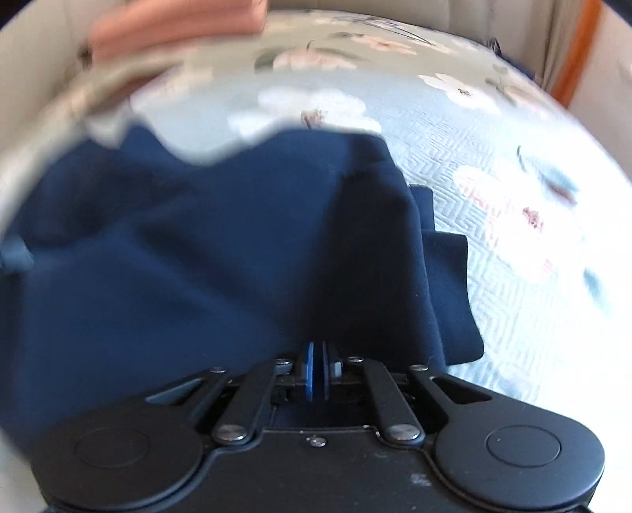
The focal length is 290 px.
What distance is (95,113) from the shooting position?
425mm

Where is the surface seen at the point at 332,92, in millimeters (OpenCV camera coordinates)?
(22, -312, 442)

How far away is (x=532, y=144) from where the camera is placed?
43.7 centimetres

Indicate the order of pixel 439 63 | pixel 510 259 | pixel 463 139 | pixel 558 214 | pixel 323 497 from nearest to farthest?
pixel 323 497, pixel 510 259, pixel 558 214, pixel 463 139, pixel 439 63

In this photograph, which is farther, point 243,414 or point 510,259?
point 510,259

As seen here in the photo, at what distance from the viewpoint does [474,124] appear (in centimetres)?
43.4

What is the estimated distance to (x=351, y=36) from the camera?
0.718 m

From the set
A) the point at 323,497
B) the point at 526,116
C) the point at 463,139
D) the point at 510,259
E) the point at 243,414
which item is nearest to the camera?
the point at 323,497

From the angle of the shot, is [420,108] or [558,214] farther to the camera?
[420,108]

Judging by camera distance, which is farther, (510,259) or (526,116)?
(526,116)

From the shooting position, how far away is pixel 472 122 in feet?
1.436

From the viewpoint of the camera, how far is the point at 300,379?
9.1 cm

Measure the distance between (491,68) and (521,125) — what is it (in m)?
0.543

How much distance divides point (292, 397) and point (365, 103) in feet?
1.557

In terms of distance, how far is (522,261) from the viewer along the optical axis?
10.60 inches

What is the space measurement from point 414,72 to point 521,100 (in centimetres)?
35.9

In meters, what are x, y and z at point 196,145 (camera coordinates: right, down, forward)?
(-0.165, -0.168, 0.339)

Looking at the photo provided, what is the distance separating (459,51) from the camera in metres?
0.800

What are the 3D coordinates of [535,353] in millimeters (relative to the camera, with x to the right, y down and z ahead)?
(206, 79, 214)

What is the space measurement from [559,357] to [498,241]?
0.478ft

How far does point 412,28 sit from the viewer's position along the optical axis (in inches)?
37.97

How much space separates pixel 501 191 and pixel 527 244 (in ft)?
0.297

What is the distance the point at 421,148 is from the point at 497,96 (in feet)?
1.581
